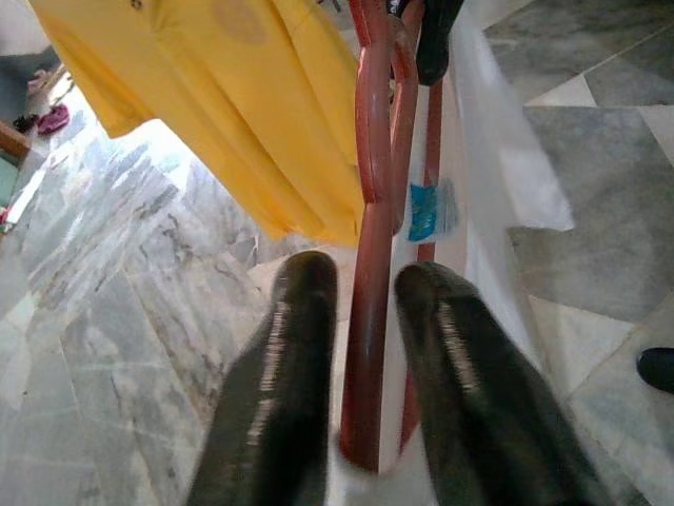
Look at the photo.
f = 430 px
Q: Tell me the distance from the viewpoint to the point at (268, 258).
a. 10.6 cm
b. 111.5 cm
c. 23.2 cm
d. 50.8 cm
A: b
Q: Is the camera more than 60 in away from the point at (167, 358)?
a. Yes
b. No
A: b
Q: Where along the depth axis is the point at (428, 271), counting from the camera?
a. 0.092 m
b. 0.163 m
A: a
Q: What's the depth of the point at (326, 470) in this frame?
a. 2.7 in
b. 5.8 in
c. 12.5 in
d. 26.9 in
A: a
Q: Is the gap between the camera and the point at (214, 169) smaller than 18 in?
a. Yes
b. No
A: b
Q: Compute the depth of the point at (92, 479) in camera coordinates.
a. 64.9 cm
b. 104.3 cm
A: b
